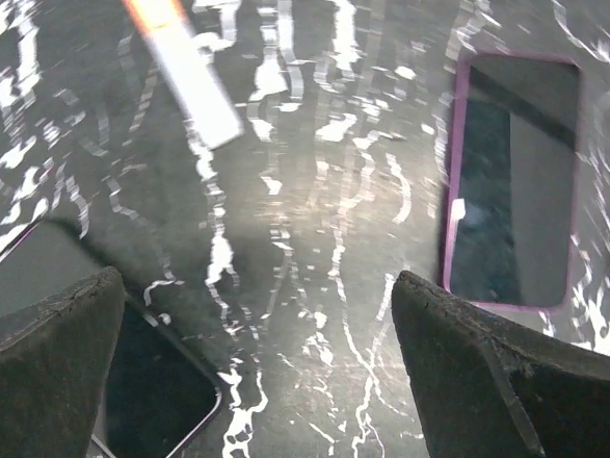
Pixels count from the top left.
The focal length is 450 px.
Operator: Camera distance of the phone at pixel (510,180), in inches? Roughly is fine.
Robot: 10 inches
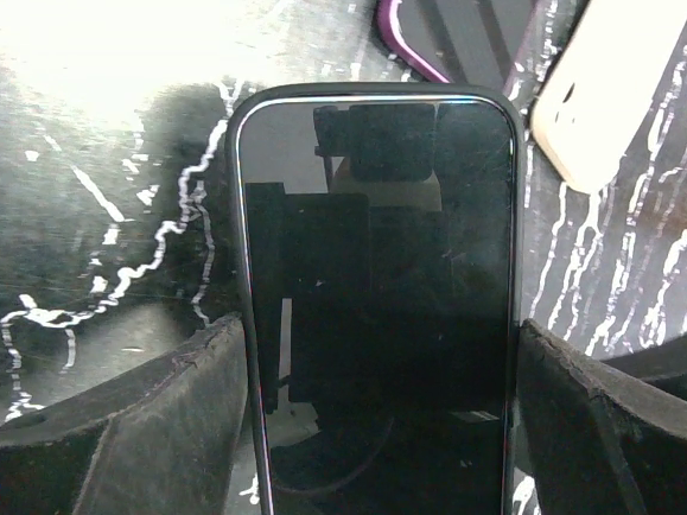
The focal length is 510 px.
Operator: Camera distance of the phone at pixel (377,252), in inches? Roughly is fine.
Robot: 5 inches
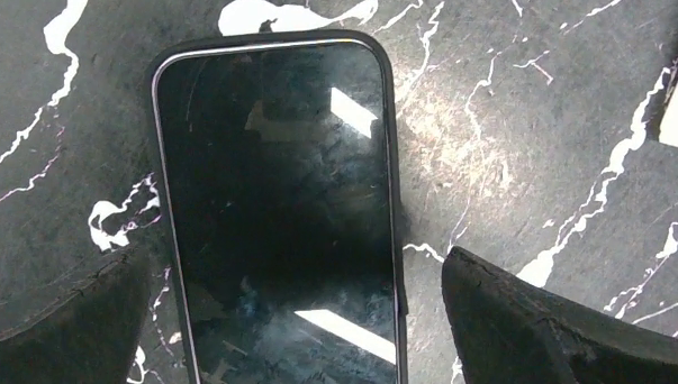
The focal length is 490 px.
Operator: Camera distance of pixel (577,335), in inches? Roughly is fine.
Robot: 3 inches
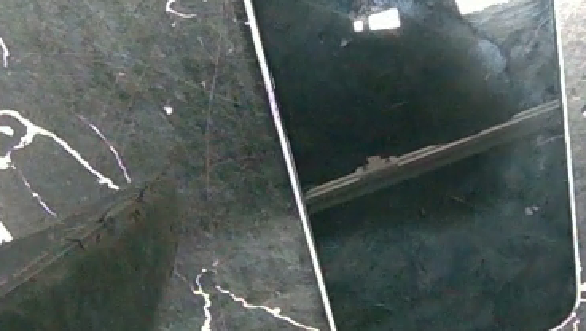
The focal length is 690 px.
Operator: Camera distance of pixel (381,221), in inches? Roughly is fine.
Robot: 7 inches
